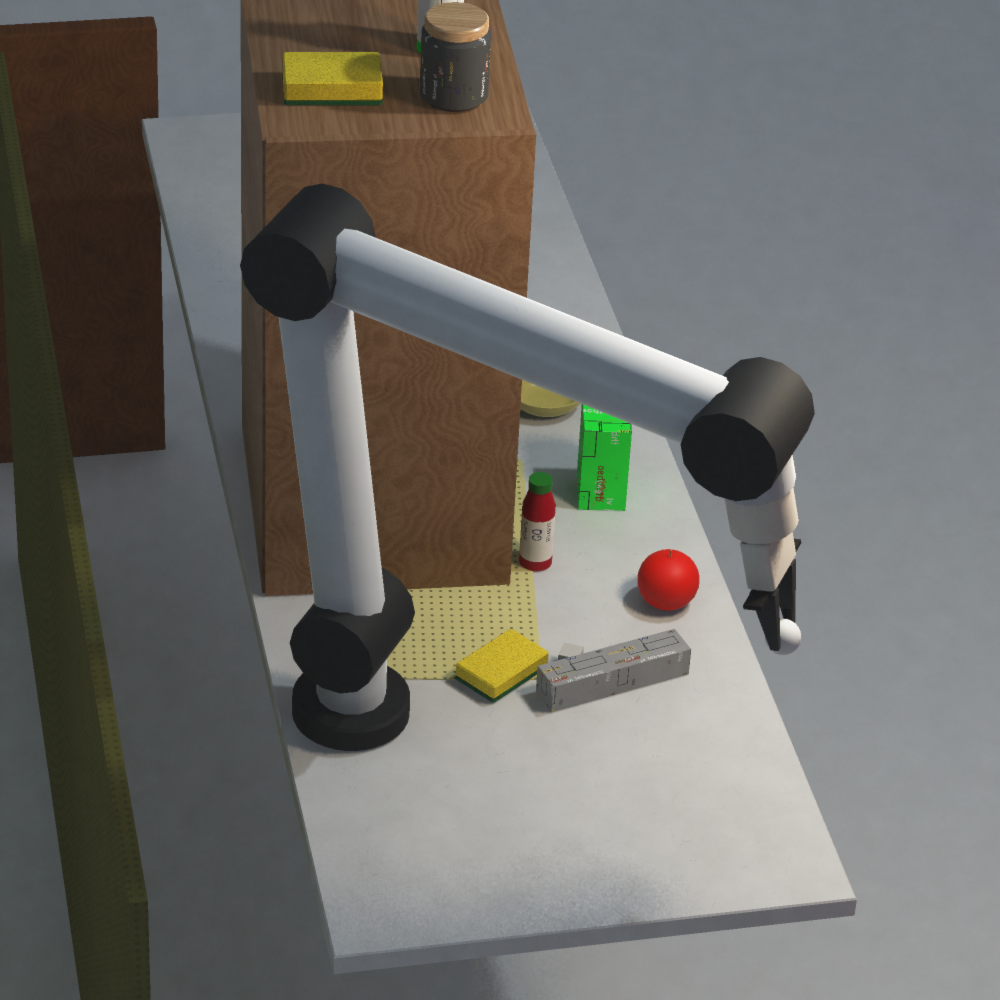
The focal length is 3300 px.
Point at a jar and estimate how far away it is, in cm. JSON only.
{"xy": [455, 57], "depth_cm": 378.0}
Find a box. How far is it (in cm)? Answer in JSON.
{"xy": [603, 461], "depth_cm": 427.6}
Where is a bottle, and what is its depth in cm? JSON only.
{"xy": [537, 524], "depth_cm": 416.5}
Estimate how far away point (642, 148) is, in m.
6.72
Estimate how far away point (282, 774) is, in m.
5.14
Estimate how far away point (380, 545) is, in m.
4.12
